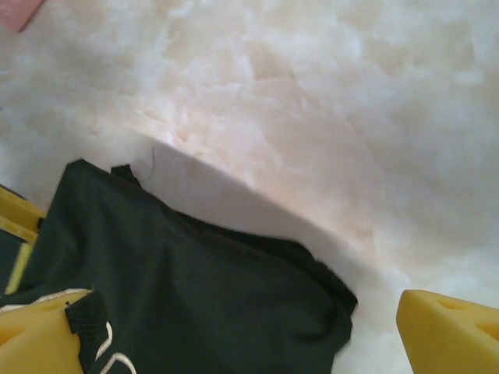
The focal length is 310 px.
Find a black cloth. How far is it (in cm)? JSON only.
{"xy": [203, 298], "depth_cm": 17.4}
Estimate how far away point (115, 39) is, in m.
0.285
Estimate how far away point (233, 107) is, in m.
0.243
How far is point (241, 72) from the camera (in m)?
0.248
